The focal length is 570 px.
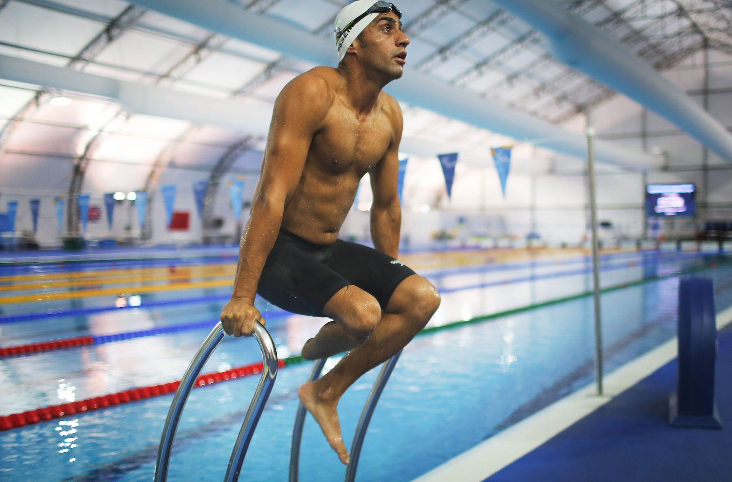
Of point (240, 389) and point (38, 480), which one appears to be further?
point (240, 389)

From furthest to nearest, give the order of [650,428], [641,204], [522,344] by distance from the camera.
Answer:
1. [641,204]
2. [522,344]
3. [650,428]

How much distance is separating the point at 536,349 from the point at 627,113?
25.7 meters

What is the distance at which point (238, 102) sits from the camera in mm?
13516

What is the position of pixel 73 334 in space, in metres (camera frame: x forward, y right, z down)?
(5.54, -2.86, 0.91)

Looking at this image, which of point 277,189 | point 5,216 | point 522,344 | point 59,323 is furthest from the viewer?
point 5,216

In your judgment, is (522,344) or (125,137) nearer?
(522,344)

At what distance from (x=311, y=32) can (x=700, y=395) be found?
14.7 metres

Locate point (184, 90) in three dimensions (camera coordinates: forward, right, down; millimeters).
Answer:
(17391, -5575, -4639)

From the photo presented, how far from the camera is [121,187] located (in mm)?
20922

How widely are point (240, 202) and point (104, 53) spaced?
524cm

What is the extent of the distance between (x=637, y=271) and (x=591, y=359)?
940 cm

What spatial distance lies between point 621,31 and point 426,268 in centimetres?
1403

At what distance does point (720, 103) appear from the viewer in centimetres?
2483

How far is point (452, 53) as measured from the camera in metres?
18.5

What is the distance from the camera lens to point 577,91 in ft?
86.7

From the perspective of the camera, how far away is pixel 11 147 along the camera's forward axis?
17625mm

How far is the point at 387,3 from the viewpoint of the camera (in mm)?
1582

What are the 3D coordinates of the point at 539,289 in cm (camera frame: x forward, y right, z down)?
(957, 293, 83)

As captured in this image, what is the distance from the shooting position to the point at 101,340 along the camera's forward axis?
17.1 feet

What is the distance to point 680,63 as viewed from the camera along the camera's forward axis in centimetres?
2597

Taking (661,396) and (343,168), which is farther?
(661,396)

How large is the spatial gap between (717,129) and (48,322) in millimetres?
21183
